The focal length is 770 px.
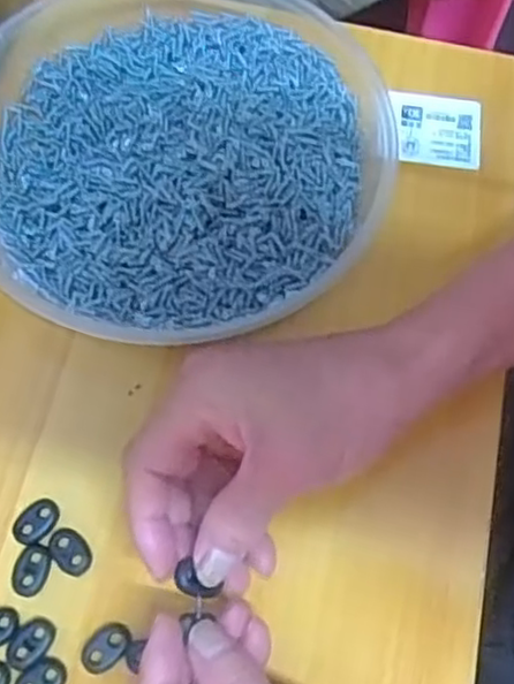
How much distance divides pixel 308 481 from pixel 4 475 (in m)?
0.159

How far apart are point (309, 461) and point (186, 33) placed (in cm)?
28.3

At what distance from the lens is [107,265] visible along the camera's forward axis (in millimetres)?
383

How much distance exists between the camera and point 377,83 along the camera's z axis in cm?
41.4

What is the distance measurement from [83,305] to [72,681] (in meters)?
0.168

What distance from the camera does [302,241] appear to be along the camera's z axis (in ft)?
1.300

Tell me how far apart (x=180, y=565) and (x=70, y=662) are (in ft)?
0.229

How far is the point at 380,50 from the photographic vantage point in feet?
1.572

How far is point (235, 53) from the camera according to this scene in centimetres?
43.6

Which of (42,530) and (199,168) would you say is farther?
(199,168)

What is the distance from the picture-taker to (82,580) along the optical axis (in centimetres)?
34.9

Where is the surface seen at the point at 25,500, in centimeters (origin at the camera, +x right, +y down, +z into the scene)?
(-10.7, 7.3, 36.4)

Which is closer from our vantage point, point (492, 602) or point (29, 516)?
point (29, 516)

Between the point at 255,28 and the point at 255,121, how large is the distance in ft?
0.227

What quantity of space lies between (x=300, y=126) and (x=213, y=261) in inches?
3.69

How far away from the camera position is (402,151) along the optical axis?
1.459ft

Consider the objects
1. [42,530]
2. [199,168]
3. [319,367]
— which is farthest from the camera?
[199,168]

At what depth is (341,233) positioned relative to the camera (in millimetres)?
400

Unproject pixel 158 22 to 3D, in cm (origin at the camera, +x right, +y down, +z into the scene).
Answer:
(-5.8, -18.7, 45.0)

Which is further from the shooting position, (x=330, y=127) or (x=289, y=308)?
(x=330, y=127)

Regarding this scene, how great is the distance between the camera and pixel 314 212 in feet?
1.316

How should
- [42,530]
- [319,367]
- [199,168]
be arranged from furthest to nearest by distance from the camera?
[199,168] > [42,530] > [319,367]

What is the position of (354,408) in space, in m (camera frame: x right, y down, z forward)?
(0.037, 0.025, 0.290)
